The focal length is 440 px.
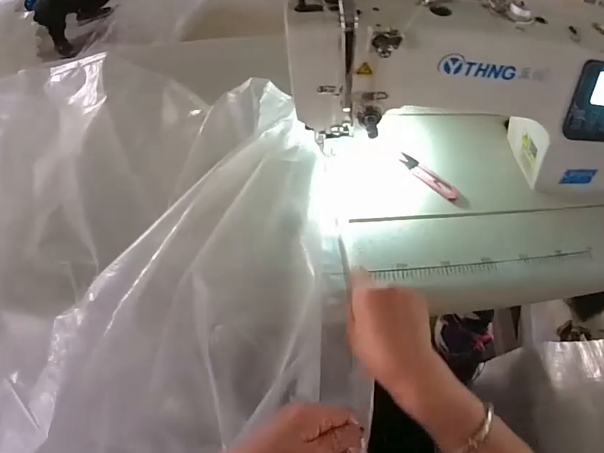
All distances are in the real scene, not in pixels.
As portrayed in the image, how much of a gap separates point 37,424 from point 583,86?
635 millimetres

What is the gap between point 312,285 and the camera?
0.417 meters

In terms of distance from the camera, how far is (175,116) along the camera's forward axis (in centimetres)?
57.4

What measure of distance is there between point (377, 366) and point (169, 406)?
8.93 inches

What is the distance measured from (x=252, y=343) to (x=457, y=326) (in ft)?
1.182

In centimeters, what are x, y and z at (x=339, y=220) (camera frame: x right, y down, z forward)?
(4.3, -0.6, 51.0)

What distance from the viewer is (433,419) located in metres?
0.341

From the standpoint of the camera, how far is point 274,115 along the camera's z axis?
54.7cm

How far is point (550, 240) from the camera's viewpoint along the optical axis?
481 millimetres

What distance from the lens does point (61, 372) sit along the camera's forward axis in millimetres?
344

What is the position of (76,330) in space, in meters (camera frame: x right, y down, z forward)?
(-0.208, 0.100, 0.362)

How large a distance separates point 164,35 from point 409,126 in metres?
1.822

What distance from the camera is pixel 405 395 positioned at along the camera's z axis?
1.156 ft

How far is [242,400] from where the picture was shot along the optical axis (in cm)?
41.3

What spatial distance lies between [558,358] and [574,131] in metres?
0.490

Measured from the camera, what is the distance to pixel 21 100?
1.865 feet

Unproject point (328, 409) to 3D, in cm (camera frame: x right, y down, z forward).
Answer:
(2.3, 15.7, 35.1)
